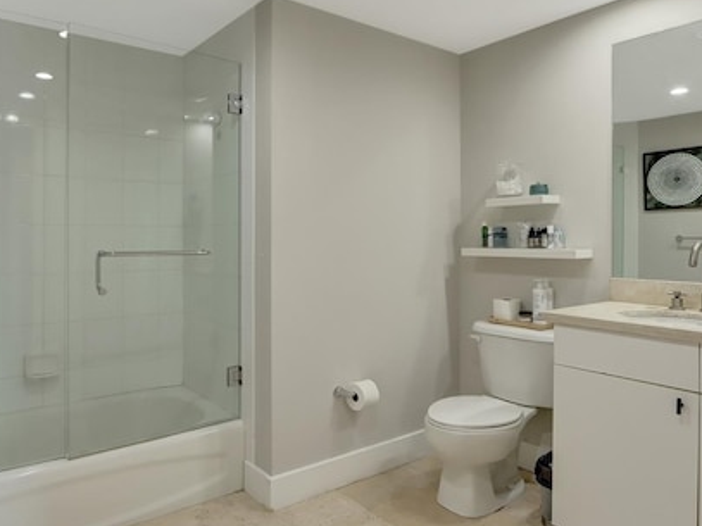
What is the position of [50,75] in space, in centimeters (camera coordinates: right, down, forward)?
(-145, -91, 239)

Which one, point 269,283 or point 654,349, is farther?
point 269,283

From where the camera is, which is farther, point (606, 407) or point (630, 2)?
point (630, 2)

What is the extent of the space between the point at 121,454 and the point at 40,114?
64.9 inches

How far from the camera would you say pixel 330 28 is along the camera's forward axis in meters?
2.49

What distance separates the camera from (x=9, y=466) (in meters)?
1.97

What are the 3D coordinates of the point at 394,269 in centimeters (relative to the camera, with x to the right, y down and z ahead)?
(22, 3, 282)

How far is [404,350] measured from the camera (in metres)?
2.87

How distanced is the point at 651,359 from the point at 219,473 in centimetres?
182

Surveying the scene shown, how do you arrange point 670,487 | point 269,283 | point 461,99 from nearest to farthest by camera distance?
point 670,487 → point 269,283 → point 461,99

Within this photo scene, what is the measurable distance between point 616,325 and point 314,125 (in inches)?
58.5

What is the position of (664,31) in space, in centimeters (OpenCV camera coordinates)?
(132, -99, 234)

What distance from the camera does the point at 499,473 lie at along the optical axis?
257 cm

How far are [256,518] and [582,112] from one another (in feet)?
7.78

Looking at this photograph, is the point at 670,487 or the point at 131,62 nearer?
the point at 670,487

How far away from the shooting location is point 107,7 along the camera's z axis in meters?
2.38

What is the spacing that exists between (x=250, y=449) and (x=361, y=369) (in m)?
0.66

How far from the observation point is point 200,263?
2743 millimetres

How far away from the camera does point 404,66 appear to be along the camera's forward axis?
9.26 ft

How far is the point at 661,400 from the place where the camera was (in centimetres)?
183

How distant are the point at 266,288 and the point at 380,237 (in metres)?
0.71

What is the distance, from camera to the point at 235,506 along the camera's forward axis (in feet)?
7.70

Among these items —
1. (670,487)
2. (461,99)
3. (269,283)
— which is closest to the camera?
(670,487)
